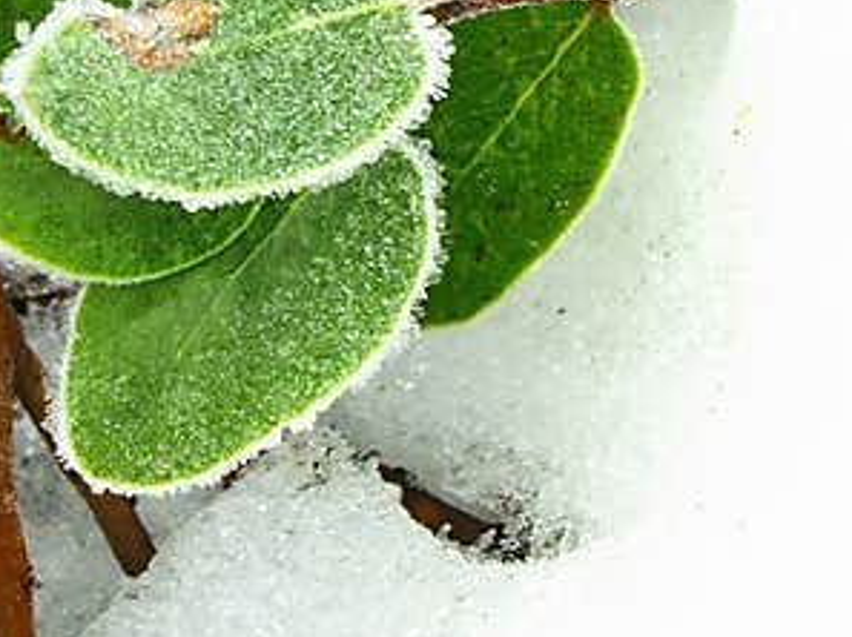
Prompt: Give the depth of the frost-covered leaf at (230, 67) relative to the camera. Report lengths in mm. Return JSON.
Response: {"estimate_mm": 328}

